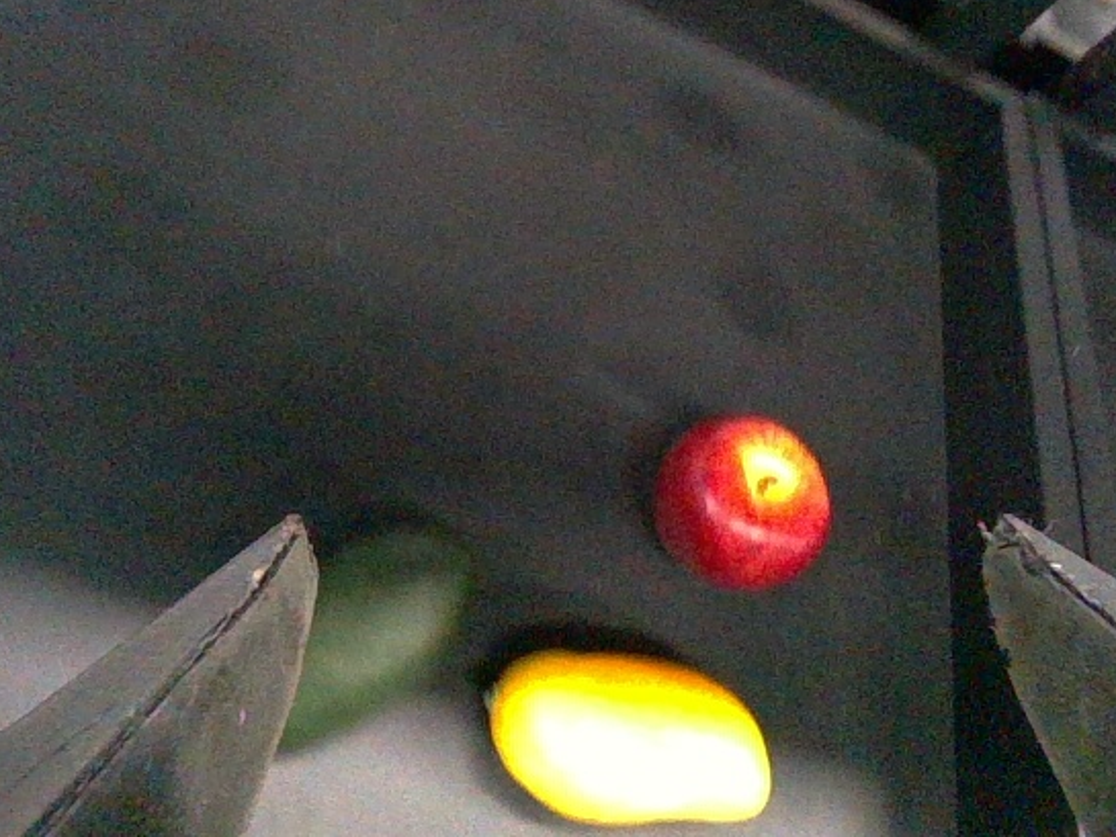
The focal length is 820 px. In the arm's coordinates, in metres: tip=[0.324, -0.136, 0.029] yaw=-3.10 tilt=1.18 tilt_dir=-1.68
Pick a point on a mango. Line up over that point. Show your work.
Mango: at (627, 741)
Spot straight below the gripper: (335, 805)
Error right in the picture ≈ 0.105 m
Error up in the picture ≈ 0.024 m
Picture right, in the arm's axes = (cos(yaw), sin(yaw)) = (cos(-3.10), sin(-3.10)) = (-0.999, -0.042)
Picture up, in the arm's axes = (-sin(yaw), cos(yaw)) = (0.042, -0.999)
Move = error right · picture right + error up · picture up = 0.105 · (-0.999, -0.042) + 0.024 · (0.042, -0.999) = (-0.104, -0.028) m
Target = tip + move = (0.324, -0.136) + (-0.104, -0.028) = (0.220, -0.164) m
Length of the move = √((-0.104)² + (-0.028)²) = 0.108 m
Lined up before moving (within 0.02 m)? 0.108 ≥ 0.02, so no
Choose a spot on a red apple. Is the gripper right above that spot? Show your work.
Red apple: at (742, 500)
Spot straight below the gripper: (335, 805)
Error right in the picture ≈ 0.157 m
Error up in the picture ≈ 0.129 m
Picture right, in the arm's axes = (cos(yaw), sin(yaw)) = (cos(-3.10), sin(-3.10)) = (-0.999, -0.042)
Picture up, in the arm's axes = (-sin(yaw), cos(yaw)) = (0.042, -0.999)
Move = error right · picture right + error up · picture up = 0.157 · (-0.999, -0.042) + 0.129 · (0.042, -0.999) = (-0.151, -0.135) m
Target = tip + move = (0.324, -0.136) + (-0.151, -0.135) = (0.173, -0.271) m
Length of the move = √((-0.151)² + (-0.135)²) = 0.203 m
Lined up (within 0.02 m)? 0.203 ≥ 0.02, so no
